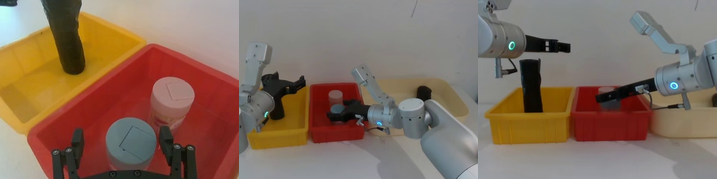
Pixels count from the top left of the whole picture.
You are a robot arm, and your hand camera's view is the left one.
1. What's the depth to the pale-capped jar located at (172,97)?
0.218 m.
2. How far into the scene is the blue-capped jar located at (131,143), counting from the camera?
The depth is 0.174 m.
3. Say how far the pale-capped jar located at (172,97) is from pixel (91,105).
Close to 0.111 m.
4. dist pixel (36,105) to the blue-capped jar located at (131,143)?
Somewhere around 0.216 m.
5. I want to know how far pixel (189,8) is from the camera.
Close to 0.319 m.
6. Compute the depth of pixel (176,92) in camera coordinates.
That's 0.223 m.
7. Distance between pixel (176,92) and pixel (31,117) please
Approximately 0.236 m.
